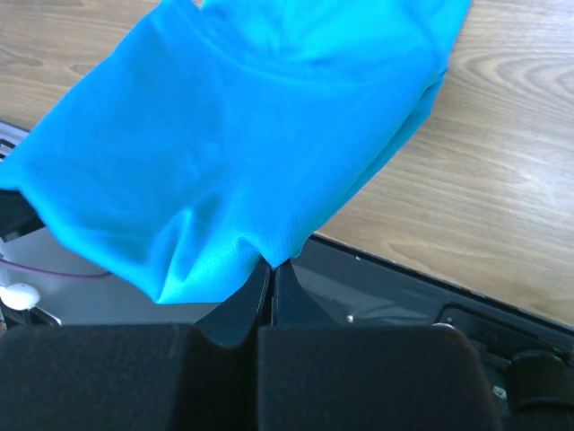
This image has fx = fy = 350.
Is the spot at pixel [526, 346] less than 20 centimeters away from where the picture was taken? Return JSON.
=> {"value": false}
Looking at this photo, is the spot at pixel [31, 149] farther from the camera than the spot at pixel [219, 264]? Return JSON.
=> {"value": true}
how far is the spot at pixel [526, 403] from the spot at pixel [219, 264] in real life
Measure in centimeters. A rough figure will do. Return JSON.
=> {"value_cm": 29}
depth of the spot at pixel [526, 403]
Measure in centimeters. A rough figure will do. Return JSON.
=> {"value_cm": 28}
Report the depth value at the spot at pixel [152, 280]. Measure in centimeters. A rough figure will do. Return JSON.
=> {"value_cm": 17}
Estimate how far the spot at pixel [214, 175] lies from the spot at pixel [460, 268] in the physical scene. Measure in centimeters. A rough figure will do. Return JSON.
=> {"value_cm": 24}
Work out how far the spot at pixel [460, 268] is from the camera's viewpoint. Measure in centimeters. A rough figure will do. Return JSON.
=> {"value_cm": 33}
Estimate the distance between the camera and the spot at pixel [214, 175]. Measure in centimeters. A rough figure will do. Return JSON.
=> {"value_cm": 24}
